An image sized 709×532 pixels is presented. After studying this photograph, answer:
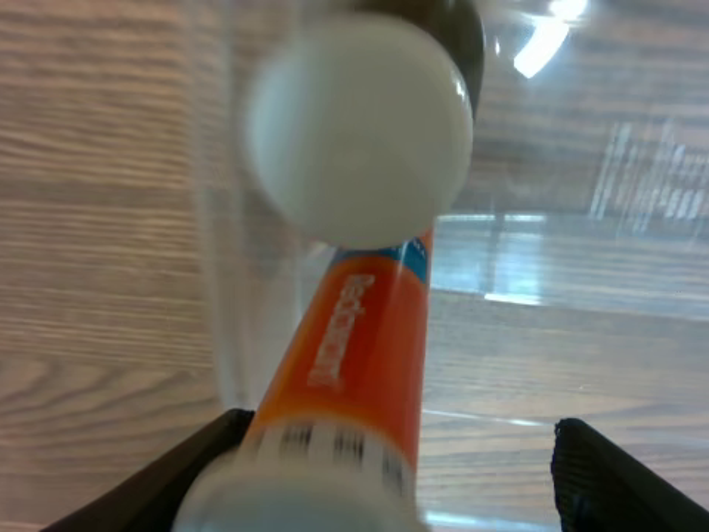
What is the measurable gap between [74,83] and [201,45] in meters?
0.051

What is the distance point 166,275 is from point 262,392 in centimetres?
7.0

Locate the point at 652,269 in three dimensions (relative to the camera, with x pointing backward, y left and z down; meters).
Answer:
(-0.177, -0.117, 0.001)

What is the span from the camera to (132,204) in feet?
0.660

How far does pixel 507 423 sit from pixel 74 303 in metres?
0.205

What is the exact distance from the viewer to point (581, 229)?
17.5 centimetres

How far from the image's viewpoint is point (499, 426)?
8.73 inches

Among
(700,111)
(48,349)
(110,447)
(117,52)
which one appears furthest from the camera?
(110,447)

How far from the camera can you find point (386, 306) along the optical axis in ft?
0.307

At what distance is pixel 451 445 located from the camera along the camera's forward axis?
232mm

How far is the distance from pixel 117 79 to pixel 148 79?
0.038 feet

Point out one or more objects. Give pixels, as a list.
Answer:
- white cap (359, 136)

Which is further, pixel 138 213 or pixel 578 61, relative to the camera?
pixel 138 213

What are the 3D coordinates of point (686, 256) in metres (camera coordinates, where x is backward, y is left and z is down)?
(-0.173, -0.129, -0.004)

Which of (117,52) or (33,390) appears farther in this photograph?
(33,390)

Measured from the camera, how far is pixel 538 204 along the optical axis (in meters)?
0.174

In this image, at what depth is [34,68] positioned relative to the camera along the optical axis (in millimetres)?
183

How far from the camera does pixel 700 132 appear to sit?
0.505 feet
